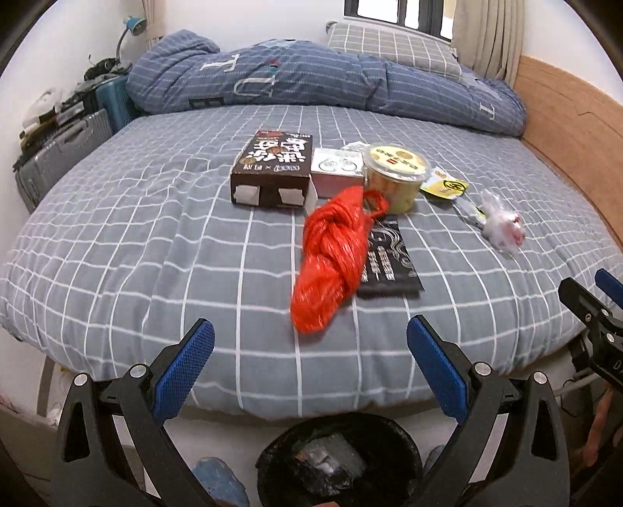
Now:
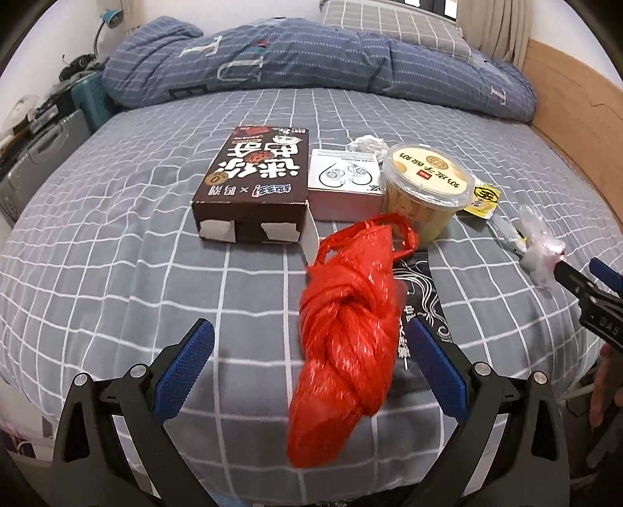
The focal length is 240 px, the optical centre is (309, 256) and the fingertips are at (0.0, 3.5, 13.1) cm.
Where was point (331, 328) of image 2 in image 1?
[323, 234]
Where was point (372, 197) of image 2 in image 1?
[355, 179]
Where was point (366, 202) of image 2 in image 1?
[352, 182]
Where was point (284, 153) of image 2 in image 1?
[294, 149]
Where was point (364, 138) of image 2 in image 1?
[355, 143]
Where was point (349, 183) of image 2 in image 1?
[339, 169]
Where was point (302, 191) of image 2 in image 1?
[307, 171]
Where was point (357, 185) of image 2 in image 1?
[345, 171]
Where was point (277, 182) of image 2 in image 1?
[290, 164]
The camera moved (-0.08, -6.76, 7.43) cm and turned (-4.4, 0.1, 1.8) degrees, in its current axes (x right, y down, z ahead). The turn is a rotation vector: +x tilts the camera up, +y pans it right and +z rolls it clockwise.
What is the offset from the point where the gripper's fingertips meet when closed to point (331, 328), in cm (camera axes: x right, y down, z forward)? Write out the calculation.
Same point in image 1: (323, 234)
Lens distortion: small
With the camera's turn undone = (323, 234) rotated by (4.4, -0.1, -1.8) degrees = (322, 215)
Disparity in y = 215 − 328 = -113 px
Pixels from centre = 215 − 256 = -41 px
Depth = (focal length × move down − pixels from centre × move ahead) / disparity = (240 × (-6.76) − (-41) × 7.43) / (-113) = (-1622.4 − (-304.63)) / (-113) = -1317.77 / (-113) = 11.7 cm
Right of the camera = (x − centre x) × depth / focal length = (331 − 309) × 11.7 / 240 = 1.1 cm
Down from the camera = (y − centre y) × depth / focal length = (328 − 256) × 11.7 / 240 = 3.5 cm
Offset = (right, down, depth) − fingertips = (1.1, 3.5, 11.7) − (0.0, 3.5, 13.1) = (1.1, 0.0, -1.4) cm
Between the fingers? yes
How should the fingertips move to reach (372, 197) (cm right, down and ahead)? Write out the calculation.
Same point in image 1: (355, 179)
Lens distortion: too large to triangulate
Estimated depth ≈ 20.2 cm
Right of the camera ≈ 5.5 cm
Down from the camera ≈ -5.1 cm
Offset = (right, down, depth) − fingertips = (5.5, -5.1, 20.2) − (0.0, 3.5, 13.1) = (5.5, -8.6, 7.1) cm
Between the fingers? no
